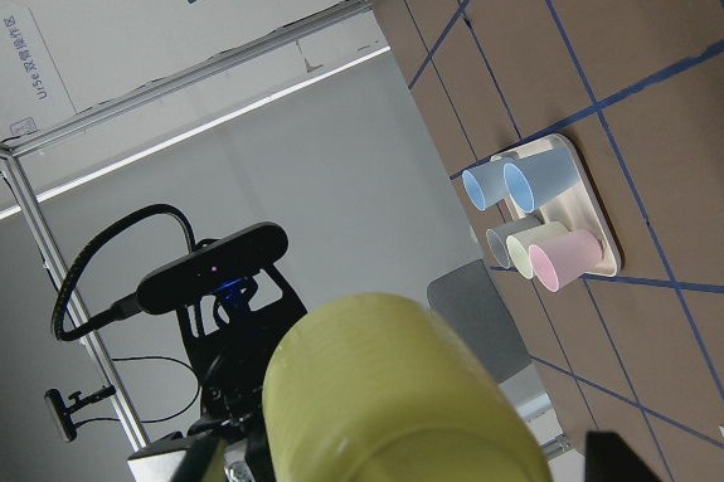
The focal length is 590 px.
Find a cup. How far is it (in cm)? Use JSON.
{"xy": [560, 258], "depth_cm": 84.8}
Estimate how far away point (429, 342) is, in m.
0.15
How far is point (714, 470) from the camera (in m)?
0.82
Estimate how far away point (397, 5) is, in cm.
121.9
